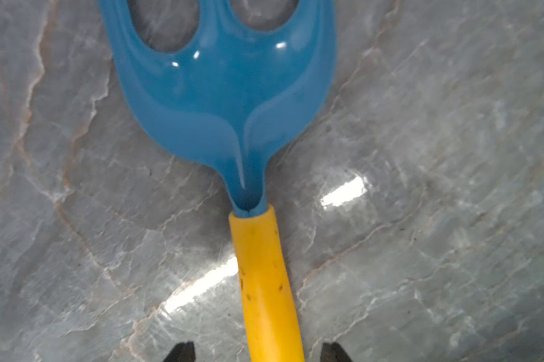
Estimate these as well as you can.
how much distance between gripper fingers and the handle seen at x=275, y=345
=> Approx. 1.5 centimetres.
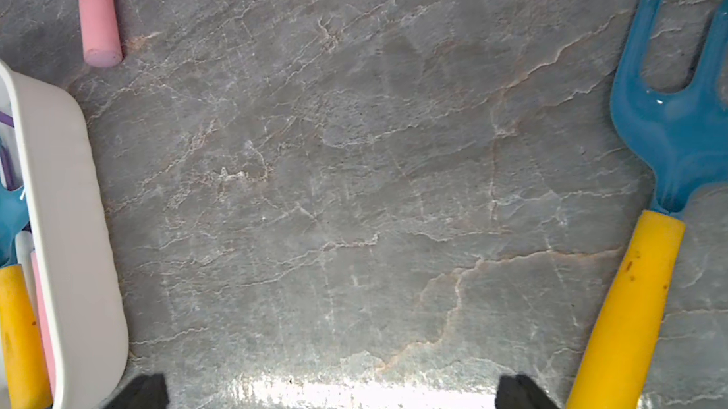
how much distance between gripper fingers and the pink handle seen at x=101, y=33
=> Approx. 30.9 centimetres.
